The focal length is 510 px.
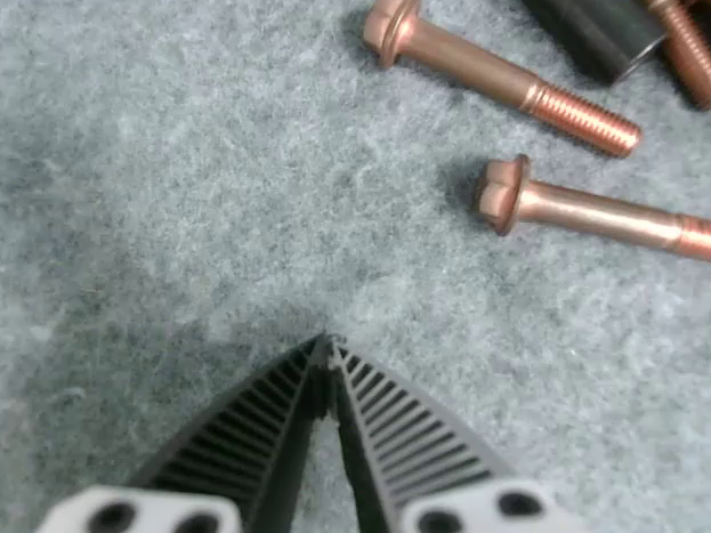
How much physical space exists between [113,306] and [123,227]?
22 millimetres

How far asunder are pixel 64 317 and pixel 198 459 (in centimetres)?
8.2

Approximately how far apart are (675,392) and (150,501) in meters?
0.117

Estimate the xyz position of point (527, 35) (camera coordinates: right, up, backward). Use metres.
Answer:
(0.046, 0.061, -0.137)

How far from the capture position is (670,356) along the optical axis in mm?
125

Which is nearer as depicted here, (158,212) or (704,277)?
(704,277)

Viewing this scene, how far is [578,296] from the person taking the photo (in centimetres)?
12.9

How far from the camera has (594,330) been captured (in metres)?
0.127

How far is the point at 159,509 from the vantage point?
0.070 m

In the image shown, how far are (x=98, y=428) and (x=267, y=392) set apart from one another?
0.214 ft

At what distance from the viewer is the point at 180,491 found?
81 mm

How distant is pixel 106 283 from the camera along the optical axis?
0.479 ft

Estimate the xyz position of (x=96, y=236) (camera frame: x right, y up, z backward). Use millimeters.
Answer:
(-74, 8, -148)

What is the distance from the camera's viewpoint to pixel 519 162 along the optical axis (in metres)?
0.124

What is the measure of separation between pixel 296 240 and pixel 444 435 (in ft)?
0.224

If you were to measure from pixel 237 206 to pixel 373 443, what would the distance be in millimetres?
79

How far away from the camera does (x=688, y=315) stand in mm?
125

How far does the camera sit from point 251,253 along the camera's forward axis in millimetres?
141

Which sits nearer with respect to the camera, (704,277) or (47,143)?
(704,277)

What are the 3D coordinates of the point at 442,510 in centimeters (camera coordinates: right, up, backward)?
(1.2, -3.3, -7.0)

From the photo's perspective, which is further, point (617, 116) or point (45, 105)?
point (45, 105)
